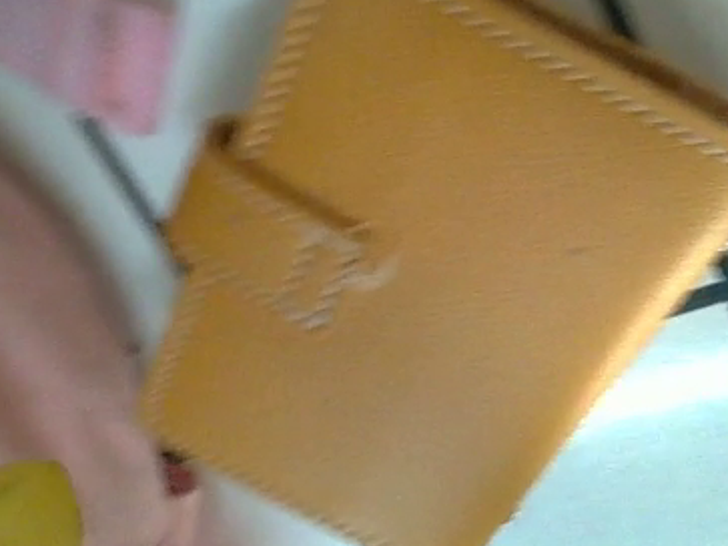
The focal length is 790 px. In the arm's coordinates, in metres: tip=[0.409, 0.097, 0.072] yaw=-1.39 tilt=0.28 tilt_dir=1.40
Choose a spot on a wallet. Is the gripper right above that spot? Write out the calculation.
Wallet: at (446, 239)
Going straight down, the gripper lands at: (519, 344)
Error right in the image ≈ -0.011 m
Error up in the image ≈ 0.017 m
Image right, in the arm's axes = (cos(yaw), sin(yaw)) = (cos(-1.39), sin(-1.39)) = (0.180, -0.984)
Image up, in the arm's axes = (-sin(yaw), cos(yaw)) = (0.984, 0.180)
Move = error right * image right + error up * image up = -0.011 * (0.180, -0.984) + 0.017 * (0.984, 0.180) = (0.015, 0.014) m
Target = tip + move = (0.409, 0.097) + (0.015, 0.014) = (0.424, 0.111) m
Distance to move = sqrt(0.015^2 + 0.014^2) = 0.021 m
Lined up (within 0.02 m)? 0.021 >= 0.02, so no
